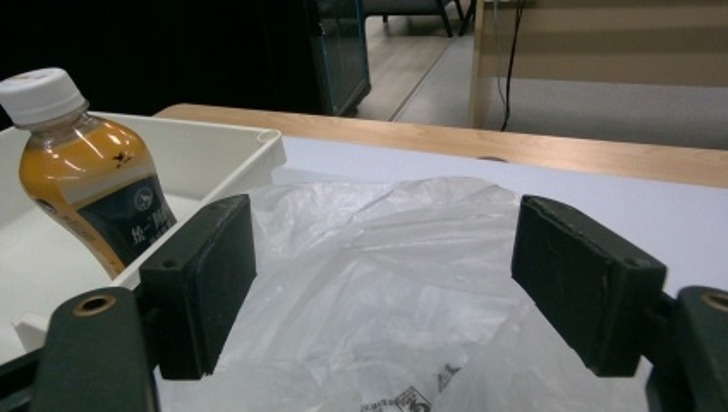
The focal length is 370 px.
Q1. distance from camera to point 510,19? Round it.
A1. Close to 125 cm.

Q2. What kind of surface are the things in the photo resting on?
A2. A white tabletop with a wooden edge

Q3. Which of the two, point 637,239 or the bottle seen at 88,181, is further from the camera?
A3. Point 637,239 is further.

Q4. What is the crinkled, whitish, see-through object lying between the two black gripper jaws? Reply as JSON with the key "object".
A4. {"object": "plastic bag"}

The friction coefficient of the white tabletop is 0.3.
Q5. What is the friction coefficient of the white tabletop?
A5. 0.3

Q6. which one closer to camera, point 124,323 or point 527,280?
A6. I'd say point 124,323.

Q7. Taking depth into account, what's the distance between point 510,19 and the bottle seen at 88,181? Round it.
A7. ~139 cm

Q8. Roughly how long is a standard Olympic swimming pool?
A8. 50 metres

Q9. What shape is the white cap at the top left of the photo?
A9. A short cylinder

